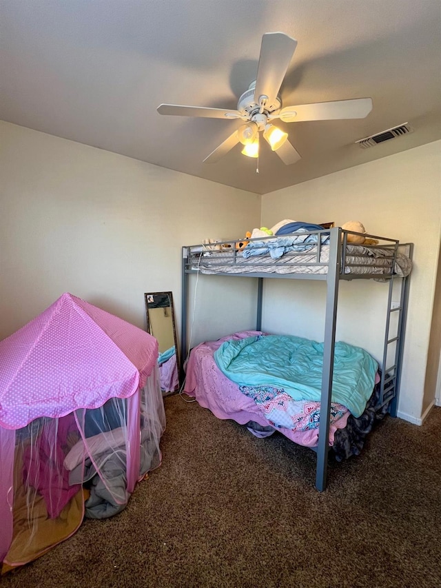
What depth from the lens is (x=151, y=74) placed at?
1433mm

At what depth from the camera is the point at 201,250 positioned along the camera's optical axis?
270 cm

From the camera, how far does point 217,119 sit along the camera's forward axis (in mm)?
1809

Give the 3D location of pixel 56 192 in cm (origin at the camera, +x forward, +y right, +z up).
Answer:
(215, -147, 90)

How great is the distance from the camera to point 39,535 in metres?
1.28

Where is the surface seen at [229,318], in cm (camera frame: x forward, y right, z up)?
(348, 13, -35)

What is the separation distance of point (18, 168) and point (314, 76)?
229cm

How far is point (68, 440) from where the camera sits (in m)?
1.51

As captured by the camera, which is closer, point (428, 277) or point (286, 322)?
point (428, 277)

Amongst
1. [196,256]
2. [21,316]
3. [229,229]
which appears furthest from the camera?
[229,229]

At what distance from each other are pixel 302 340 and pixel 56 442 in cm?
257

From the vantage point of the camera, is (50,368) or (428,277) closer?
(50,368)

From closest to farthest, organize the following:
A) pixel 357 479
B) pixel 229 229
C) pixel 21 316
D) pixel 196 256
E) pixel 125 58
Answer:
pixel 125 58
pixel 357 479
pixel 21 316
pixel 196 256
pixel 229 229

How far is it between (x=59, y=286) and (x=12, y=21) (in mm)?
1708

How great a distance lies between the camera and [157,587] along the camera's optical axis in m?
1.11

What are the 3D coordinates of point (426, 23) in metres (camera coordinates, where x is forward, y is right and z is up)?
(1.12, 0.95, 1.25)

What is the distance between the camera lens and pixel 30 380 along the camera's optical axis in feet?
4.00

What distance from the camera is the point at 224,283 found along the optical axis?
11.1 ft

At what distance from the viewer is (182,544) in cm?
129

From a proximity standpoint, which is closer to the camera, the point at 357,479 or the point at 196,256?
the point at 357,479

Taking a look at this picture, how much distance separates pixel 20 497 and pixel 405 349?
10.2ft

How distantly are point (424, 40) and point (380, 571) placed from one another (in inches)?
104

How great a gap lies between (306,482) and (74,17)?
292 centimetres
